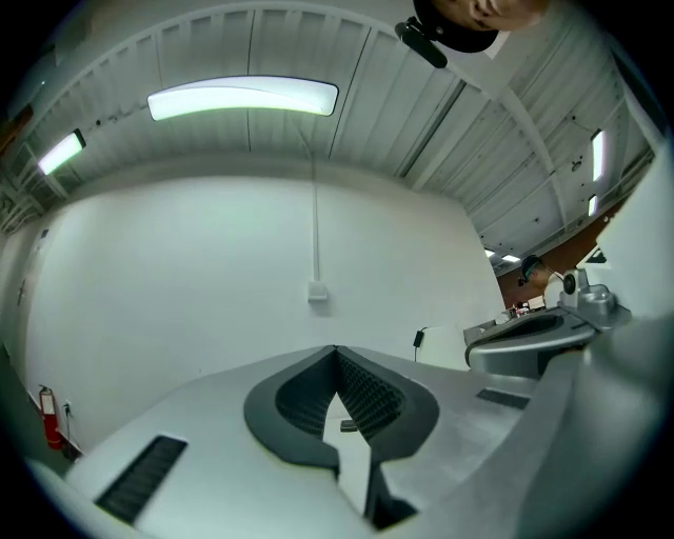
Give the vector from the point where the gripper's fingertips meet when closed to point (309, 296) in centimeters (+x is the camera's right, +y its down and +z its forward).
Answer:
(-13.6, 6.6, 58.4)

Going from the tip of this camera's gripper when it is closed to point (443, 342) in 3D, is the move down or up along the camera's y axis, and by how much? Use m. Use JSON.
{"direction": "down", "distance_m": 0.195}

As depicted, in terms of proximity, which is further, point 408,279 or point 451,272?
point 451,272

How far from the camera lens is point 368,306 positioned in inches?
31.18

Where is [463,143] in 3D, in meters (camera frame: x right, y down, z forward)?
(1.283, -1.285, 1.101)

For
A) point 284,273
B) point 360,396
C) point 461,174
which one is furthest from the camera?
point 461,174

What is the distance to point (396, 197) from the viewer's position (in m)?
1.292

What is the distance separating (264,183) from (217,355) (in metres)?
1.036

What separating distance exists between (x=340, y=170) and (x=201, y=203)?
1.088 m

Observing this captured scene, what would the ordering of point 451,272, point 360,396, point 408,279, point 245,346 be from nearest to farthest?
1. point 360,396
2. point 245,346
3. point 408,279
4. point 451,272

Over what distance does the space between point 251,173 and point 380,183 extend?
3.540 ft

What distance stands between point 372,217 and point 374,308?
644 millimetres

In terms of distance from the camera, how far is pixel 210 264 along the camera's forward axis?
0.652m

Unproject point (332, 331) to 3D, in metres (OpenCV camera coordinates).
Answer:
(-0.025, 0.281, 0.695)

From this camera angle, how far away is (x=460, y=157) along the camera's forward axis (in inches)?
49.17

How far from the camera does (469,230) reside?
60.93 inches

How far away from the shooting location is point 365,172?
134.0cm

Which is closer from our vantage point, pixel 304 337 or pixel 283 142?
pixel 304 337

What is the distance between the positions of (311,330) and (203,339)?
1.557 feet

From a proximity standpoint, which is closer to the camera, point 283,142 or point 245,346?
point 245,346

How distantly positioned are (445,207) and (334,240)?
1525 millimetres

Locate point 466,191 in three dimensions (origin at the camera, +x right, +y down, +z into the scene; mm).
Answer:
(1708, -1049, 1650)

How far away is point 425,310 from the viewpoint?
2.919 feet

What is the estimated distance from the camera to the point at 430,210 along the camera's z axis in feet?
4.580

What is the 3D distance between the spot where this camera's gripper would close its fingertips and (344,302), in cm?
66.8

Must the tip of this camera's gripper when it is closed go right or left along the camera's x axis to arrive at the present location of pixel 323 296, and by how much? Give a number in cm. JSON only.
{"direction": "left", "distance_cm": 7.1}

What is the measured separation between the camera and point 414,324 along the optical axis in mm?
824
